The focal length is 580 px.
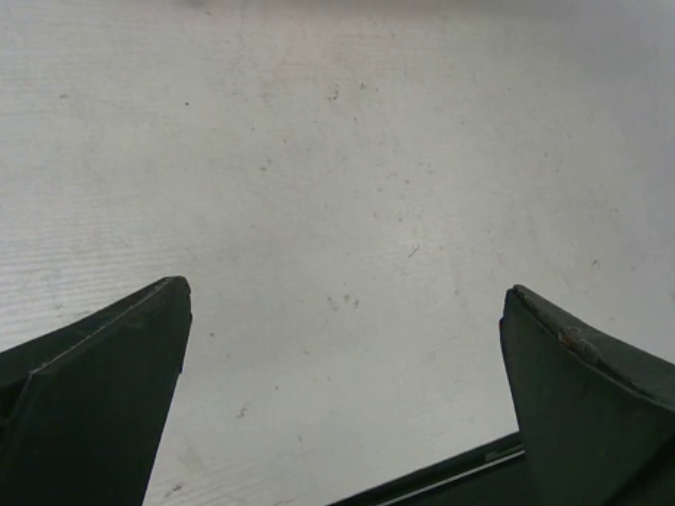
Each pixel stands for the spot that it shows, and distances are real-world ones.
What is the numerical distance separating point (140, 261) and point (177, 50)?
0.464ft

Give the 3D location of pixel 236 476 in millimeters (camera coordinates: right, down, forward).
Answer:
(-57, 127, 333)

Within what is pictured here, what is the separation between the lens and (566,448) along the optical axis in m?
0.101

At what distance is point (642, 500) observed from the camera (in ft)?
0.242

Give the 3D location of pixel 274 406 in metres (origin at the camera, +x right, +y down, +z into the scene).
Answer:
(-0.037, 0.091, 0.349)

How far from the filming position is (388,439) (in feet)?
1.225

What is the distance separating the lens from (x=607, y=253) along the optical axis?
19.23 inches

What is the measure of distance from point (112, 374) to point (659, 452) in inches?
3.52

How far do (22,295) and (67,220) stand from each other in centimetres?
4.6

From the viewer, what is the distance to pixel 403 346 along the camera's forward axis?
391 millimetres

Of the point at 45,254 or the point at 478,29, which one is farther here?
the point at 478,29

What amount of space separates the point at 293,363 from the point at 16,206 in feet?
0.589

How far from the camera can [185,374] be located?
0.333 m

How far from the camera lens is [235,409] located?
0.340 metres

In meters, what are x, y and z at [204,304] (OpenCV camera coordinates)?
(-0.078, 0.030, 0.345)

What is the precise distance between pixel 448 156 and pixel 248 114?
15.8 centimetres

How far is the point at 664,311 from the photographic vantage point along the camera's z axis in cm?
50.2

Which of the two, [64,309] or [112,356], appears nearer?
[112,356]

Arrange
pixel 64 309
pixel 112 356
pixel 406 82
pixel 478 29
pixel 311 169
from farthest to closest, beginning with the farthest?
1. pixel 478 29
2. pixel 406 82
3. pixel 311 169
4. pixel 64 309
5. pixel 112 356

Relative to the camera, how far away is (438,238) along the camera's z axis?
0.421 metres

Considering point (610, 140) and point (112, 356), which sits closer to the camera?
point (112, 356)

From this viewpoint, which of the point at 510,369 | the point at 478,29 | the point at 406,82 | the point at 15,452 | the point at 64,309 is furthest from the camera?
the point at 478,29

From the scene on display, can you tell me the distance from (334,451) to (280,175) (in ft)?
0.586
